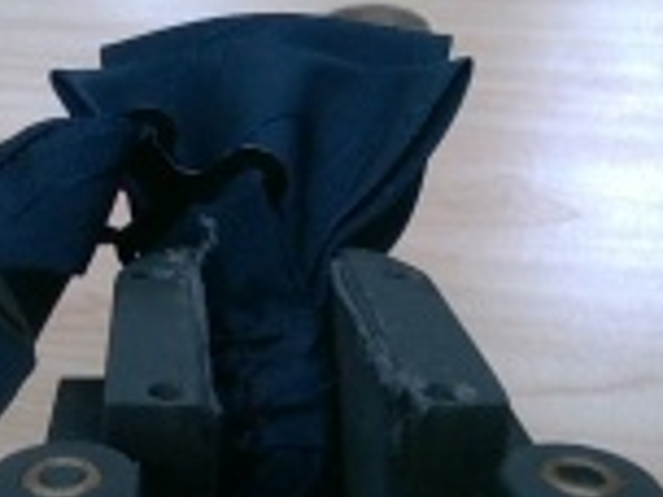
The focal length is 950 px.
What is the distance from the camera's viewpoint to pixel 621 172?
1.007 ft

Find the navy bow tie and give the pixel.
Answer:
(259, 163)

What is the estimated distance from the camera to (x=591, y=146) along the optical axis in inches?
12.52

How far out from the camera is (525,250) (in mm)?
281

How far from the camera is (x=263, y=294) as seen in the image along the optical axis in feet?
0.325

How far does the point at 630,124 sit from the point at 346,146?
23.9 cm

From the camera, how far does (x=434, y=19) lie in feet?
1.267

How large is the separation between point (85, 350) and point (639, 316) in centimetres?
14.7

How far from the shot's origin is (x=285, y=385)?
0.096m

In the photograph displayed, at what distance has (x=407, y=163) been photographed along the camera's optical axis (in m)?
0.108

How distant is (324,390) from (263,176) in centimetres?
2.4

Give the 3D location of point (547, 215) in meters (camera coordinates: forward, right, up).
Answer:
(0.293, 0.062, 0.009)

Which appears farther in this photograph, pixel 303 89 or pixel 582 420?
pixel 582 420

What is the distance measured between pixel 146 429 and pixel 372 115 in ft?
0.161

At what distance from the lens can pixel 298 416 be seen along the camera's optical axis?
9.5 centimetres

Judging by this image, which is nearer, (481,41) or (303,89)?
(303,89)

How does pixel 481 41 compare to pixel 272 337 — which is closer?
pixel 272 337

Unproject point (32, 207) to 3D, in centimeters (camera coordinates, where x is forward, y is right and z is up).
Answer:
(9.5, -3.1, 0.4)
